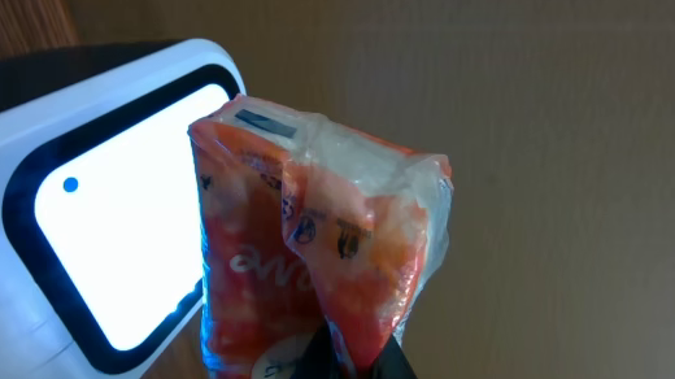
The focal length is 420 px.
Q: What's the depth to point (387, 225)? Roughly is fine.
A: About 0.08 metres.
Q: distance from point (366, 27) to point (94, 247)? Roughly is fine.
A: About 0.14 metres.
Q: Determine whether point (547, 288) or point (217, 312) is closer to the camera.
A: Point (217, 312).
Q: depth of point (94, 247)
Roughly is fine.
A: About 0.11 metres.
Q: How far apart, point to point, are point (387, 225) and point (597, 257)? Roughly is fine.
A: About 0.23 metres.
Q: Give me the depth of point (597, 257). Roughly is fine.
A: About 0.25 metres.
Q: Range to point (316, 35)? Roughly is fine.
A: About 0.20 metres.
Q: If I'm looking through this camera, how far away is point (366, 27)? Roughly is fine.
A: About 0.19 metres.
